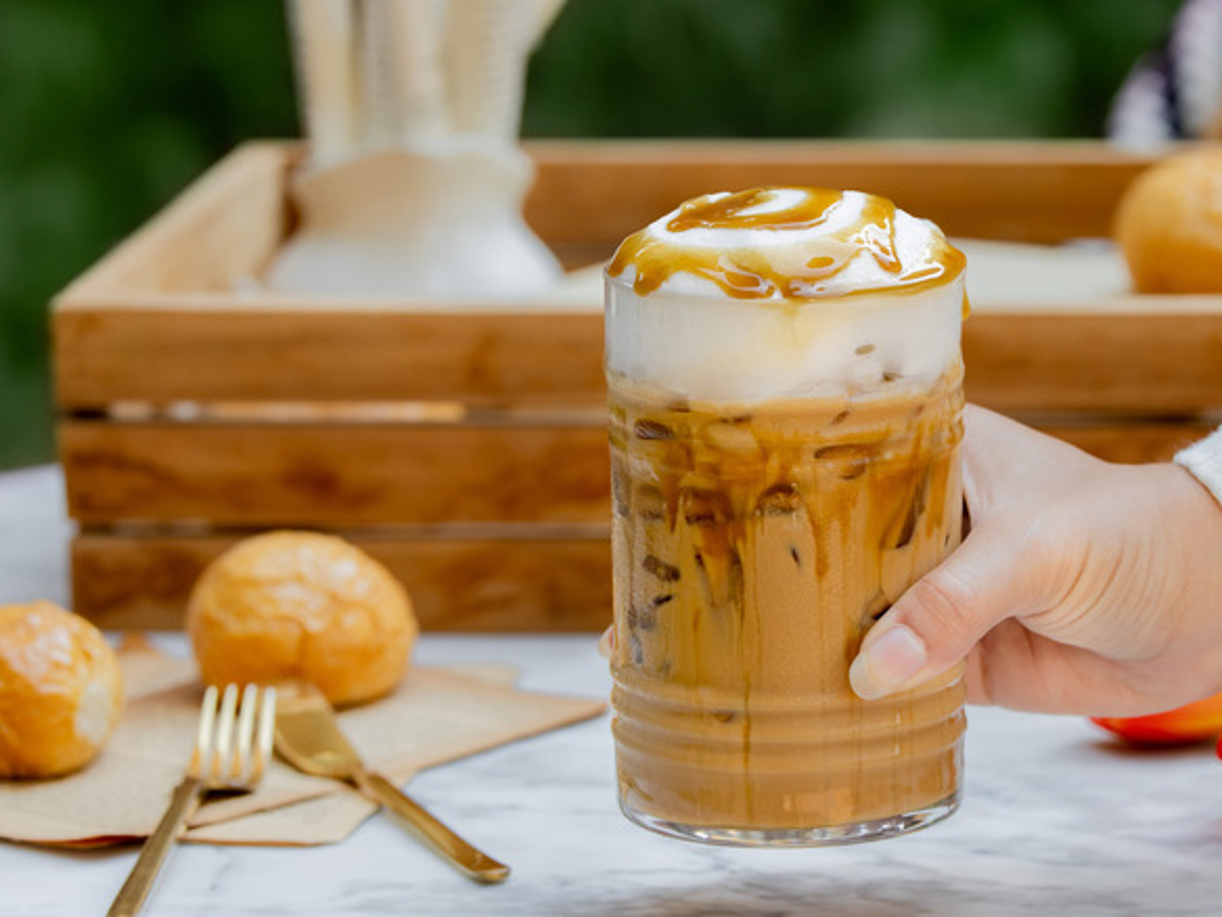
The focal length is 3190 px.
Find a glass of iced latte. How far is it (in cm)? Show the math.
Pixel: (777, 516)
Edge pixels: (771, 842), (789, 189)
Apparent size = √((789 - 771)² + (842 - 189)²) = 653 px
Physical size ≈ 13.9 cm
Depth = focal length × physical size / apparent size = 3190 × 13.9 / 653 = 67.9 cm
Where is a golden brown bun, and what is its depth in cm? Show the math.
Pixel: (302, 616)
Edge pixels: (189, 601), (417, 635)
Apparent size = √((417 - 189)² + (635 - 601)²) = 231 px
Physical size ≈ 6.2 cm
Depth = focal length × physical size / apparent size = 3190 × 6.2 / 231 = 85.6 cm
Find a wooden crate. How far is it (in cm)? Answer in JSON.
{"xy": [524, 384], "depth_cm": 95.6}
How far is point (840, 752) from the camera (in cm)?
68.9
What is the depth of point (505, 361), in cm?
95.4
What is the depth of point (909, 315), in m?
0.671
